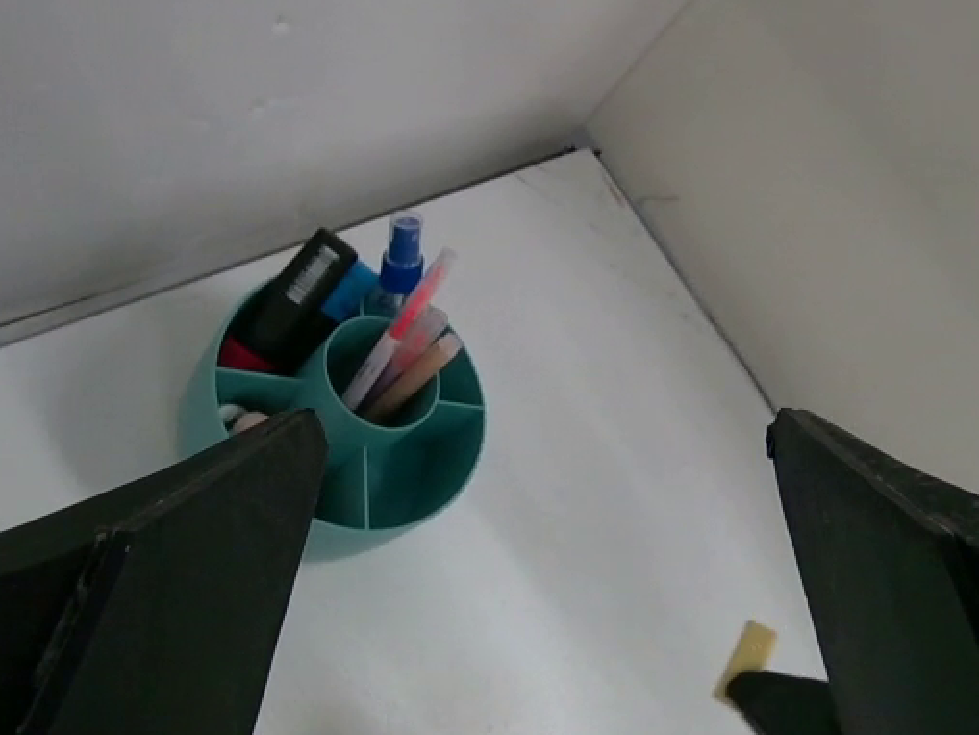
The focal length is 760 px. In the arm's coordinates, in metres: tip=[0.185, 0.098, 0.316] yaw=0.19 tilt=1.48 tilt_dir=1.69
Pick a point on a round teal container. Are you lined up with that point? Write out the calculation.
Round teal container: at (393, 474)
Where the gripper would land, going straight down: (174, 656)
Gap right in the image ≈ 0.089 m
Gap up in the image ≈ 0.107 m
Image right, in the arm's axes = (cos(yaw), sin(yaw)) = (cos(0.19), sin(0.19)) = (0.982, 0.189)
Image up, in the arm's axes = (-sin(yaw), cos(yaw)) = (-0.189, 0.982)
Move = gap right × image right + gap up × image up = 0.089 × (0.982, 0.189) + 0.107 × (-0.189, 0.982) = (0.067, 0.122) m
Goal = tip + move = (0.185, 0.098) + (0.067, 0.122) = (0.252, 0.220) m
Length of the move = √(0.067² + 0.122²) = 0.139 m
Lined up (within 0.02 m)? 0.139 ≥ 0.02, so no
